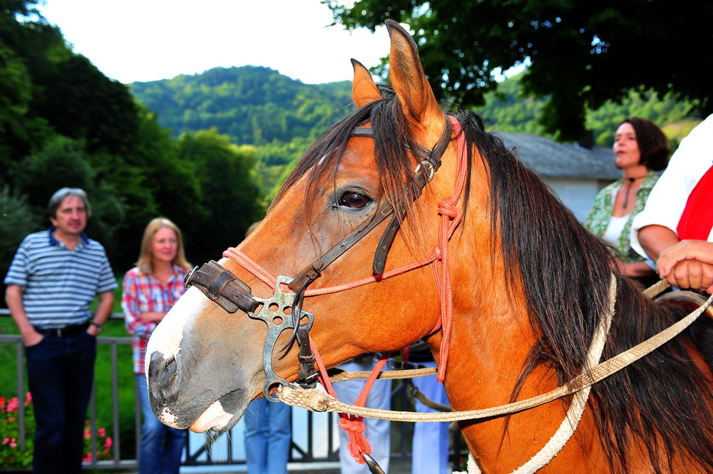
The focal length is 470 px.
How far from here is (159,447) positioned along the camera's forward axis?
416 centimetres

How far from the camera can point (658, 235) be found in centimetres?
183

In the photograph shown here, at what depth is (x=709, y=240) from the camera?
1.69 metres

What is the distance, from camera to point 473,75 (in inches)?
369

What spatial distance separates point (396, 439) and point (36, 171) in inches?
918

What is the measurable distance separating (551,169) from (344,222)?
29.3 meters

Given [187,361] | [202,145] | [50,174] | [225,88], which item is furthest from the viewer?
[225,88]

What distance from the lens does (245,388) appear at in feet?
4.48

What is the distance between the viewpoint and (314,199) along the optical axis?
4.67ft

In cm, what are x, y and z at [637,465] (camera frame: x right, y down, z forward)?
(85, 69, 142)

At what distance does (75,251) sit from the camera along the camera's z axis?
4402 mm

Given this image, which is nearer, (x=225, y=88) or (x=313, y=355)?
(x=313, y=355)

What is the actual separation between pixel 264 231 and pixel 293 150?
165 feet

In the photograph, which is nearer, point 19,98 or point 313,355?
point 313,355

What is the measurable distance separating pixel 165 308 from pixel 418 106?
3.59 metres

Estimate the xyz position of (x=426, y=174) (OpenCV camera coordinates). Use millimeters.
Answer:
(213, -188, 1435)

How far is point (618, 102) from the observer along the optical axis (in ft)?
31.2

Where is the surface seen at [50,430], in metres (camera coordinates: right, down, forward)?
(-2.66, 1.69, 4.12)

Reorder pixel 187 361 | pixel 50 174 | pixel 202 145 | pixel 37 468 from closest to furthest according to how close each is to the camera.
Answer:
pixel 187 361
pixel 37 468
pixel 50 174
pixel 202 145

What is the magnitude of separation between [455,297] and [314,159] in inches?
24.5

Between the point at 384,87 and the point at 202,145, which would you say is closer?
the point at 384,87

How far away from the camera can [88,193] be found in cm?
2450

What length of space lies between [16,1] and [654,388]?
117 feet
